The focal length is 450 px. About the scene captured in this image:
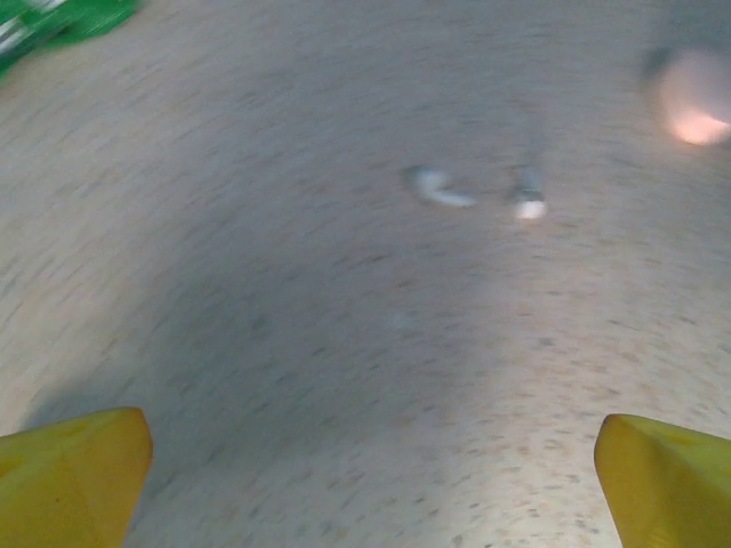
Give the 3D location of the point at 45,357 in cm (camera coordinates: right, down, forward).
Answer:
(-13.5, 3.6, 18.6)

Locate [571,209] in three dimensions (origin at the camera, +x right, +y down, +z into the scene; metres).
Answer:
(0.112, -0.035, 0.241)

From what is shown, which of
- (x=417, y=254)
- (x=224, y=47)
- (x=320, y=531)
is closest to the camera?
(x=320, y=531)

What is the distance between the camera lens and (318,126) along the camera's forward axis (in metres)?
0.239

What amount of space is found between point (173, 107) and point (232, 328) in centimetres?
12.4

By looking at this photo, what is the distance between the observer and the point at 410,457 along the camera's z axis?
0.624ft

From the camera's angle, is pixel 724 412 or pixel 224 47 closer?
pixel 724 412

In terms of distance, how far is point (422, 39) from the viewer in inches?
10.59

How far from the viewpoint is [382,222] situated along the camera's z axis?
0.739 ft

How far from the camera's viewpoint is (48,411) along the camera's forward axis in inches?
7.06

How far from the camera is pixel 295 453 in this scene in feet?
0.608

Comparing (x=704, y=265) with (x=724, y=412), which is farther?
(x=704, y=265)

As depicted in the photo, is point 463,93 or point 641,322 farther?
point 463,93

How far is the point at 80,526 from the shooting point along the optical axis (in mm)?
74

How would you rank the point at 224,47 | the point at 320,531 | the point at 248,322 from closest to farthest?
the point at 320,531 < the point at 248,322 < the point at 224,47

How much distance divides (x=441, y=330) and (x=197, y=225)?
127 millimetres

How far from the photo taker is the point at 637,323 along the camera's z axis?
22.4 centimetres

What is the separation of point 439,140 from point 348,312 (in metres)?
0.110

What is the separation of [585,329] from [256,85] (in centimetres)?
21.5

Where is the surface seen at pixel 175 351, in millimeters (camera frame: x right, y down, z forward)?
(-83, 34, 193)

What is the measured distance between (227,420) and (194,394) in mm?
18

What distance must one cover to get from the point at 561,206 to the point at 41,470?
24.4 cm

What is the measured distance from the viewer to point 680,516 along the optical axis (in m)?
0.068
